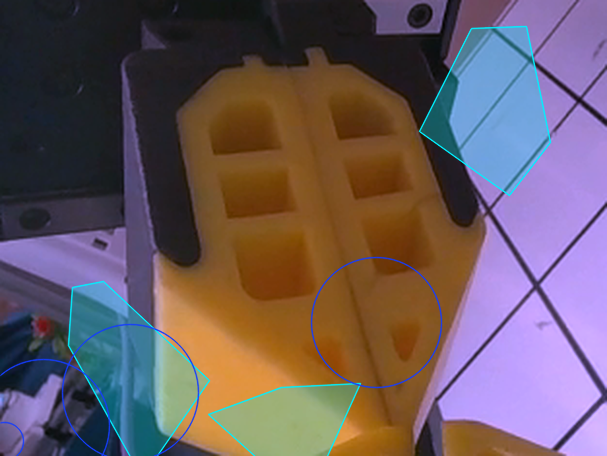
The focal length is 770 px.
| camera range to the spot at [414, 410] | 0.101 metres. |
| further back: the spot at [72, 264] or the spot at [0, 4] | The spot at [72, 264]. |
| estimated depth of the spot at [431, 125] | 0.127 metres. |
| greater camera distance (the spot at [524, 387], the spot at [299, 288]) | The spot at [524, 387]. |
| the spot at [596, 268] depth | 0.410 metres. |
